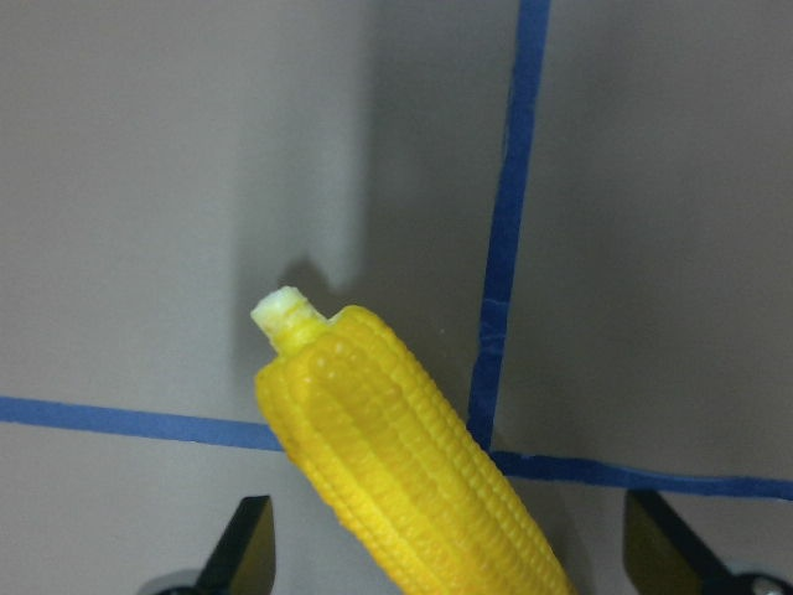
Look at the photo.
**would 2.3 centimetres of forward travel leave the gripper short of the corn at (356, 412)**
nope

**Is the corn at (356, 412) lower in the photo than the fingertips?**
Nope.

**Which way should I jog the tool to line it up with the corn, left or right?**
Left, as far as I can tell.

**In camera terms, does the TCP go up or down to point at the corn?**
Up, toward the corn.

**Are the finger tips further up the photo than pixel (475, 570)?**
Yep.

